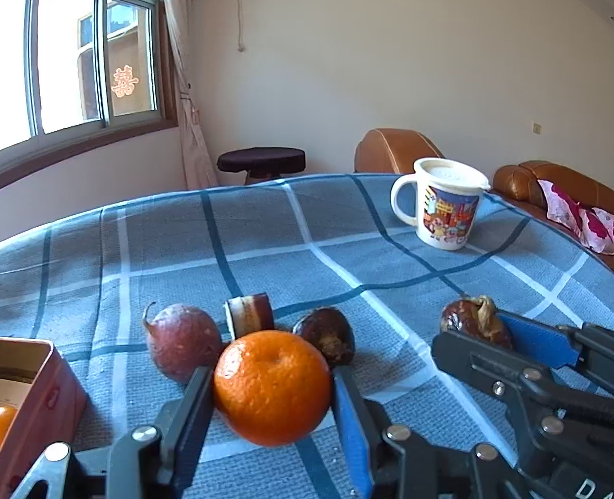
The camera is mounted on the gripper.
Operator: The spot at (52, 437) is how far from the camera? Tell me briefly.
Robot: 10.3 centimetres.
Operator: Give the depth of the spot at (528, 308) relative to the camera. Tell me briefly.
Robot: About 25.8 centimetres.
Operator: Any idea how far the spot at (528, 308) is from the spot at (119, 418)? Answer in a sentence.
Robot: The distance is about 37.5 centimetres.
